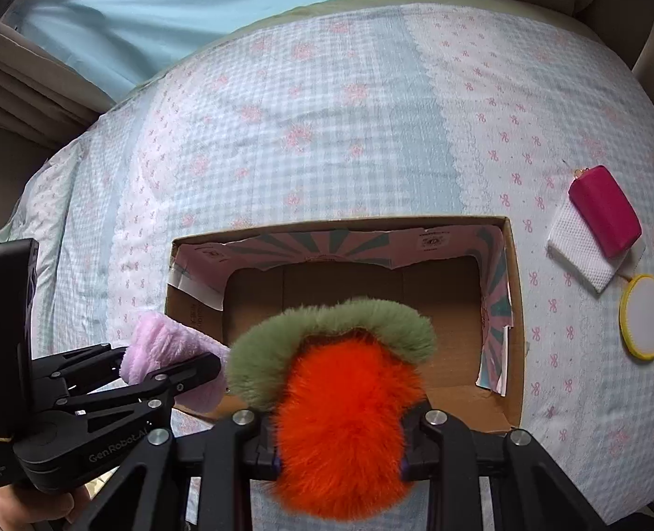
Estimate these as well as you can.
Prompt: How far back from the lens is the checked bedspread at x=336, y=135? Use a full sentence.
Response: The checked bedspread at x=336, y=135 appears at a camera distance of 0.357 m.

Prompt: How far is point x=384, y=61 from where the picture was taken? Use a full sentence.
Response: Point x=384, y=61 has a depth from the camera of 0.363 m.

Prompt: From where the camera stands, is point x=352, y=498 or point x=436, y=249 closer? Use a full sentence.
Response: Comparing point x=352, y=498 with point x=436, y=249, the nearer to the camera is point x=352, y=498.

Prompt: Give the 3D distance separating the checked bedspread at x=336, y=135 and point x=238, y=465. Use a full sentence.
Response: The distance of the checked bedspread at x=336, y=135 from point x=238, y=465 is about 0.376 m.

Prompt: closer one? point x=272, y=122 / point x=209, y=449
Use a full sentence.
Response: For point x=272, y=122 versus point x=209, y=449, closer to the camera is point x=209, y=449.

